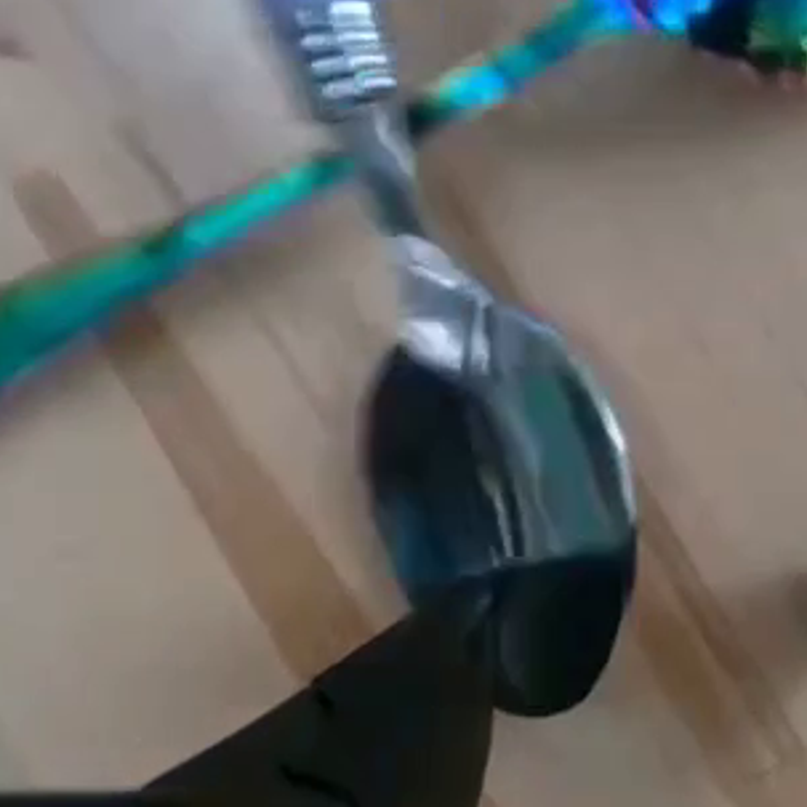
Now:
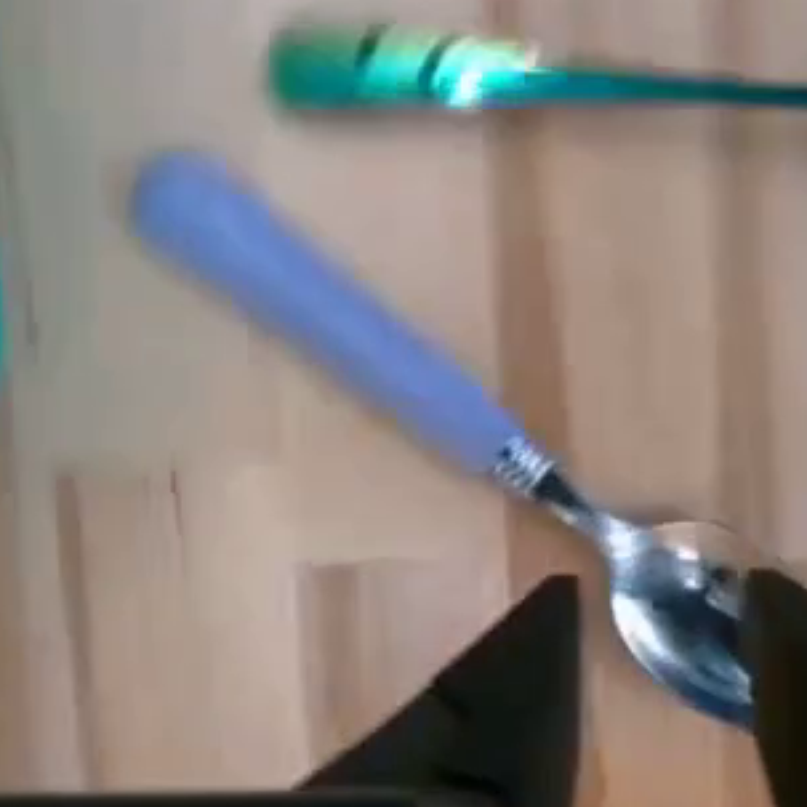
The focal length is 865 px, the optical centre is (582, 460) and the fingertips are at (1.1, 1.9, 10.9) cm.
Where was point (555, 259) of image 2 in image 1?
[270, 474]
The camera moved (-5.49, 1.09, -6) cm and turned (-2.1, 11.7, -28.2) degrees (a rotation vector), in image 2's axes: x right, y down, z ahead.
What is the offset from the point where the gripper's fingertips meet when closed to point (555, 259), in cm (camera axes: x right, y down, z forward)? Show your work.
Match in image 1: (270, 474)
Lens distortion: small
Without the rotation = (270, 474) rotated by (2.1, -11.7, 28.2) degrees = (100, 233)
Parallax in x = 100 - 555 = -455 px
Pixels from centre = 100 - 582 = -482 px
Depth = (focal length · move right - pixels from centre · move ahead) / parallax = (865 · (-5.49) - (-482) · (-6)) / (-455) = (-4748.85 - 2892) / (-455) = -7640.85 / (-455) = 16.8 cm
Right of the camera = (x - centre x) · depth / focal length = (555 - 582) · 16.8 / 865 = -0.5 cm
Down from the camera = (y - centre y) · depth / focal length = (259 - 460) · 16.8 / 865 = -3.9 cm
From the fingertips = (right, down, depth) - fingertips = (-0.5, -3.9, 16.8) - (1.1, 1.9, 10.9) = (-1.6, -5.8, 5.9) cm
Between the fingers? no
